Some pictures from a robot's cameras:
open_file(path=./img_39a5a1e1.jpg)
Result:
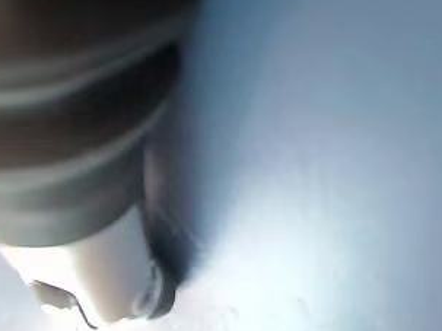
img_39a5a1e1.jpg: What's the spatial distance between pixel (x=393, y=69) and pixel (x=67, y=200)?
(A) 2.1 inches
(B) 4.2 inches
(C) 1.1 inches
(A) 2.1 inches
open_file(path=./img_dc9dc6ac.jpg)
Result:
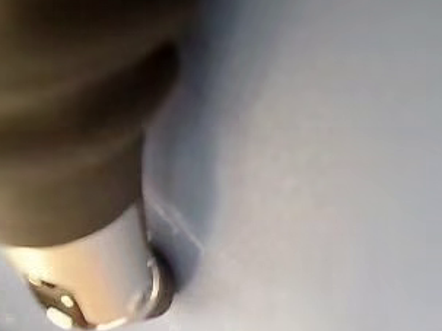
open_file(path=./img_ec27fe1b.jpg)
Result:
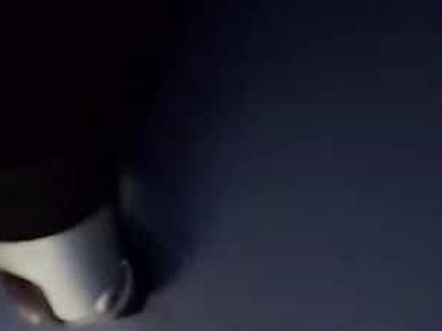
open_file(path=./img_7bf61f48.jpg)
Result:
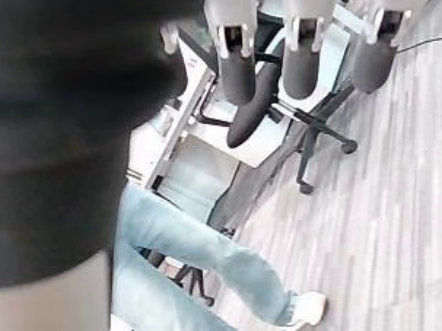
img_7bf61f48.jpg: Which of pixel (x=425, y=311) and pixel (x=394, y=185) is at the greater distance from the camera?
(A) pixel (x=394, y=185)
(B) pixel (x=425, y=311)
(A) pixel (x=394, y=185)
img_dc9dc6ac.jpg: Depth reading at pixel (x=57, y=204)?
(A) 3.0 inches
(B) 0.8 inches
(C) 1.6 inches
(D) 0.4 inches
(A) 3.0 inches
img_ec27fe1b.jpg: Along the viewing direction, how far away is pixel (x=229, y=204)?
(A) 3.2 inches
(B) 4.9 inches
(A) 3.2 inches
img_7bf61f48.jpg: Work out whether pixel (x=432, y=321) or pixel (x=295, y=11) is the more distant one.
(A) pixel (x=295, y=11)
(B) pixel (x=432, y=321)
(B) pixel (x=432, y=321)
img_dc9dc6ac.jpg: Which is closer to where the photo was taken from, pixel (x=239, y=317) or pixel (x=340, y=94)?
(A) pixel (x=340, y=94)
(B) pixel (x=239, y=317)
(A) pixel (x=340, y=94)
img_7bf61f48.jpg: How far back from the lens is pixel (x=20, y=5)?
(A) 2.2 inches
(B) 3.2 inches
(A) 2.2 inches
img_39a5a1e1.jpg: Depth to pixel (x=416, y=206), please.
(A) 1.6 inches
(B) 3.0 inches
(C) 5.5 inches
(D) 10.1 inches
(B) 3.0 inches
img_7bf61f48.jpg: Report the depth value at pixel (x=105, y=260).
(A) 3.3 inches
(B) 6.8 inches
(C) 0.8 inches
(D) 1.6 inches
(A) 3.3 inches
